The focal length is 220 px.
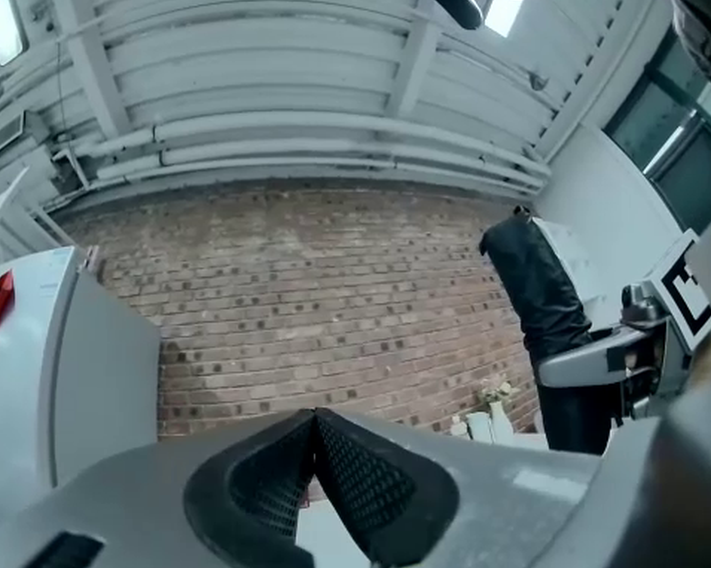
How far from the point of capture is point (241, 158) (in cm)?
118.1

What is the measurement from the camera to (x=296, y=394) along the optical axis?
835 mm

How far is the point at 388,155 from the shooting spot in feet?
4.87

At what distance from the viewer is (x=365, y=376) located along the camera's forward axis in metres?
0.95

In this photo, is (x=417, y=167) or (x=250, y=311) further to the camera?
(x=417, y=167)

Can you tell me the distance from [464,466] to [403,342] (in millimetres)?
1068

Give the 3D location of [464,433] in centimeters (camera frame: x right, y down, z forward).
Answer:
(49.1, 62.9, 83.1)

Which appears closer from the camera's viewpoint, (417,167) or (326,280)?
(326,280)

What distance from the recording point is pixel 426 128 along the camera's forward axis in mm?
1368

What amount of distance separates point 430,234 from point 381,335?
2.711 ft

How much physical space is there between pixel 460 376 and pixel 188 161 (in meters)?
1.97

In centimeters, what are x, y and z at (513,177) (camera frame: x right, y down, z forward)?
(155.4, -102.0, 190.9)

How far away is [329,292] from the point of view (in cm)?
110.3

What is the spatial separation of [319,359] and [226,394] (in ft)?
1.38

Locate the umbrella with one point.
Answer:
(539, 307)

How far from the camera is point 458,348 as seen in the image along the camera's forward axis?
3.746 ft

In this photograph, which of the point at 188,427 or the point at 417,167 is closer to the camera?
the point at 188,427

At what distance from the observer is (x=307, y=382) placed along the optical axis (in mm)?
870
